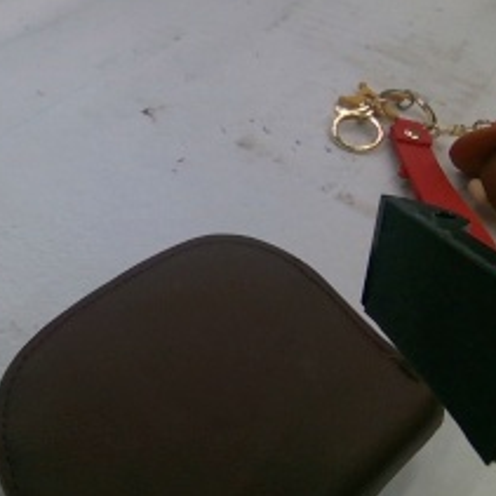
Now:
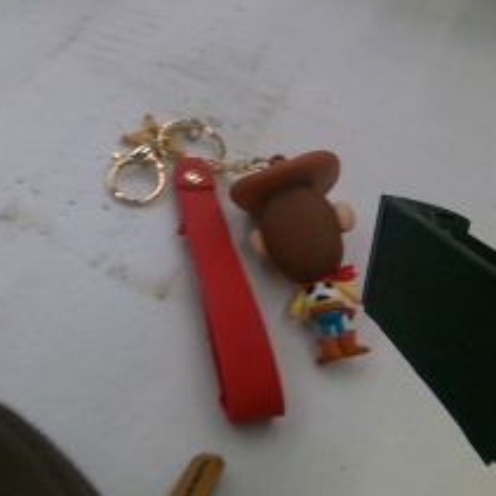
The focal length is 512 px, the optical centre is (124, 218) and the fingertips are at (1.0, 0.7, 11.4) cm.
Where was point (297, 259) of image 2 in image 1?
out of view
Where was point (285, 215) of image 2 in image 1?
out of view
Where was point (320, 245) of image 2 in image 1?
out of view
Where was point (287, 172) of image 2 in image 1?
out of view
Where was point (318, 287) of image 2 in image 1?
out of view
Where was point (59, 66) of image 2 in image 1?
[275, 39]
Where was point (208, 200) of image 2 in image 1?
[425, 154]
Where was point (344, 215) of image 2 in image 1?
out of view
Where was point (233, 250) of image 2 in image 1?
[455, 193]
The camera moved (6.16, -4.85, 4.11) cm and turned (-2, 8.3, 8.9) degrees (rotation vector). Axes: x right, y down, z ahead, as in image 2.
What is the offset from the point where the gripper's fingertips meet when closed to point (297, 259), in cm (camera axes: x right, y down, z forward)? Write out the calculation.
Match in image 1: out of view, so can't triangulate
Estimated depth ~ 17.0 cm
Right of the camera = (x - centre x) * depth / focal length = (297 - 124) * 17.0 / 512 = 5.7 cm
Down from the camera = (y - centre y) * depth / focal length = (259 - 218) * 17.0 / 512 = 1.4 cm
Offset = (right, down, depth) - fingertips = (5.7, 1.4, 17.0) - (1.0, 0.7, 11.4) = (4.7, 0.7, 5.6) cm
Between the fingers? no
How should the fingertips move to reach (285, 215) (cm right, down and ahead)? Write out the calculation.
Match in image 1: out of view, so can't triangulate
Estimated depth ~ 17.7 cm
Right of the camera = (x - centre x) * depth / focal length = (285 - 124) * 17.7 / 512 = 5.6 cm
Down from the camera = (y - centre y) * depth / focal length = (215 - 218) * 17.7 / 512 = -0.1 cm
Offset = (right, down, depth) - fingertips = (5.6, -0.1, 17.7) - (1.0, 0.7, 11.4) = (4.6, -0.8, 6.3) cm
Between the fingers? no
